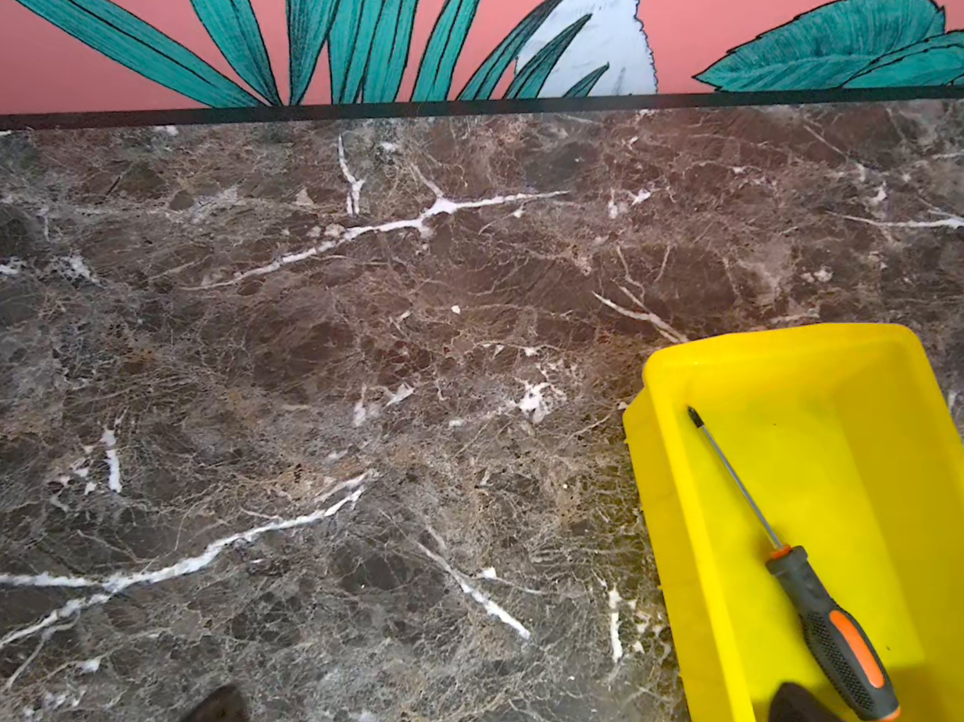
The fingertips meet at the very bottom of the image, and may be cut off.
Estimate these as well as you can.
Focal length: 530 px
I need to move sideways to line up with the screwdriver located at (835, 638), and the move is 18.7 centimetres to the right.
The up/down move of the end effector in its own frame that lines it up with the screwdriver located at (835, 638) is 15.0 centimetres down.
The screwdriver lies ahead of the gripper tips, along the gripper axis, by 14.7 centimetres.
